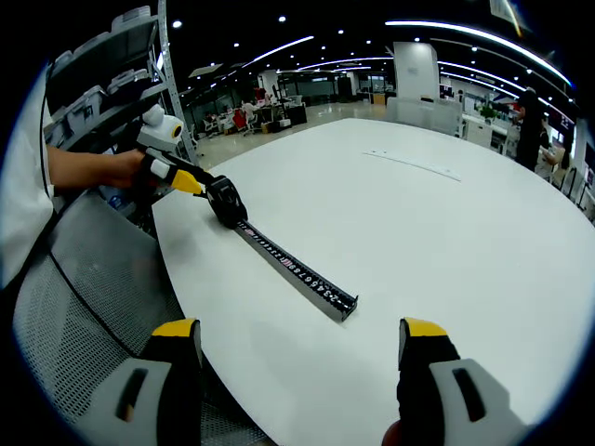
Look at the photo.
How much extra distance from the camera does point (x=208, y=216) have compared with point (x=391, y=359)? 9.7 inches
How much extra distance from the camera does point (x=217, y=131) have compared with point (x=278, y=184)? 190.9 inches
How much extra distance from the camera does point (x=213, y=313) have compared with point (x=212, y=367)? 2.1 inches
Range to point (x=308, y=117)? 177.6 inches
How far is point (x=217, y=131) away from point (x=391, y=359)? 263.4 inches
